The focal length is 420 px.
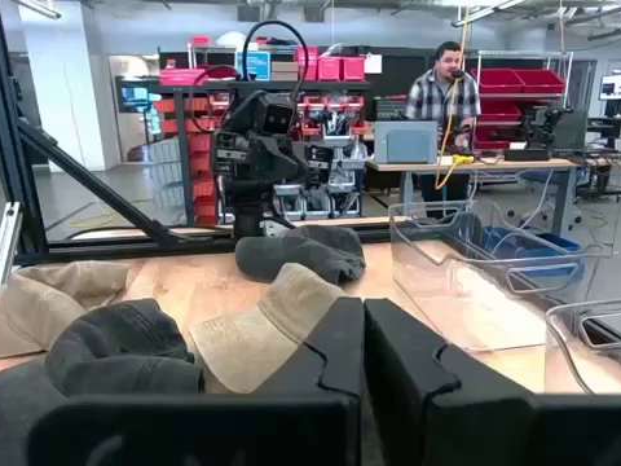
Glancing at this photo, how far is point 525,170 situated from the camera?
2414mm

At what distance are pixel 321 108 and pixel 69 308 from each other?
6.299ft

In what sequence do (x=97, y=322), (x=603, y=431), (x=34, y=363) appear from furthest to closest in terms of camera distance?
(x=97, y=322), (x=34, y=363), (x=603, y=431)

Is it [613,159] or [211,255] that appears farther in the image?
[613,159]

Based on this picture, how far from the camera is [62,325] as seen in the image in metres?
0.424

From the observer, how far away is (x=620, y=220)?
3.510m

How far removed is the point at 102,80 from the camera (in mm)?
4489

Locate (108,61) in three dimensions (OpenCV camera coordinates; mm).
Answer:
(-2142, -1815, 4474)

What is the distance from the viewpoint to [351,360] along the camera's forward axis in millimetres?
68

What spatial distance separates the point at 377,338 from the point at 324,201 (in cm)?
226.7

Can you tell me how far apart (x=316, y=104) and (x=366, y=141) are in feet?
1.302

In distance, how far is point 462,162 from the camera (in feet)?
7.808

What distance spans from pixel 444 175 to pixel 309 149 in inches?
79.08

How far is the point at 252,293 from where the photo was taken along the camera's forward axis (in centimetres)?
59.0

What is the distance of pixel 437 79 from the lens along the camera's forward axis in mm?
2700

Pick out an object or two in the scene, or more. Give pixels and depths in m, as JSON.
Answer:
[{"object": "person", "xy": [448, 88], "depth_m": 2.703}]

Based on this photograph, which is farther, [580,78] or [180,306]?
[580,78]

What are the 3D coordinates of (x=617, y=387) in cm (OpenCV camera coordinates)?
(28.0, 14.1, 37.1)
